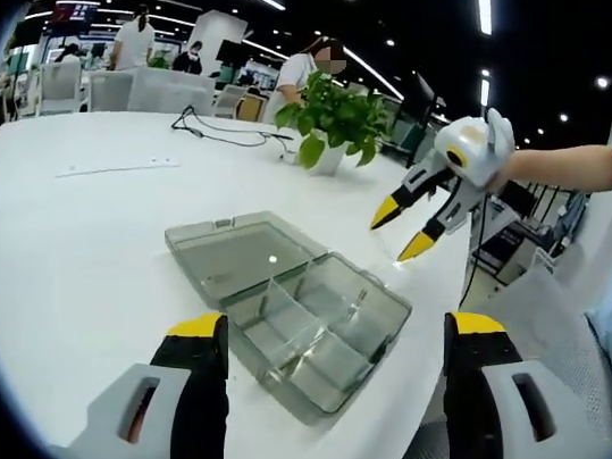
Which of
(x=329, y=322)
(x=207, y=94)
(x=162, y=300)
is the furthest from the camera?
(x=207, y=94)

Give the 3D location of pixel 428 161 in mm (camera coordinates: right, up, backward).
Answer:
(151, 83, -262)

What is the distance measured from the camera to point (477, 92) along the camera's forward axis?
11.378ft

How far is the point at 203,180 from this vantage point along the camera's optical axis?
0.432 m

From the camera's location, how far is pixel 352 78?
471.5cm

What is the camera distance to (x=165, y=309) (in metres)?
0.188

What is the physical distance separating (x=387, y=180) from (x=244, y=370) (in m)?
1.031

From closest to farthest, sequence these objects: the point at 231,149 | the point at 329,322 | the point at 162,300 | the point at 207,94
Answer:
the point at 162,300, the point at 329,322, the point at 231,149, the point at 207,94

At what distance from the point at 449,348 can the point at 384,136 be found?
0.704 metres

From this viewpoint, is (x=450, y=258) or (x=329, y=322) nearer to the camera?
(x=329, y=322)

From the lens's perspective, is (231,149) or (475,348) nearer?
(475,348)

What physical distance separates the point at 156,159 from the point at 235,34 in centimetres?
566.6

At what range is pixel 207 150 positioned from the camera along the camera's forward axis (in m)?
0.584

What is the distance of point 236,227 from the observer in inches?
11.68

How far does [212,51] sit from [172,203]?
220.43 inches

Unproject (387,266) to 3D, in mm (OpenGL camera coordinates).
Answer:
(137, -64, -388)

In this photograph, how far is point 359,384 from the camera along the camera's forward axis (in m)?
0.141

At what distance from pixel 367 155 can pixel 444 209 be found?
47.4cm

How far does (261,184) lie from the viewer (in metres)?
0.508

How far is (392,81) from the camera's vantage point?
4.558 metres

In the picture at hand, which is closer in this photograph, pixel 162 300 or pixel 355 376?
pixel 355 376

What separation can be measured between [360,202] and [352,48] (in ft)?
17.543

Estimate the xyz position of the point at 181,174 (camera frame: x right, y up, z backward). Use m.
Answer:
(-0.250, 0.103, -0.420)
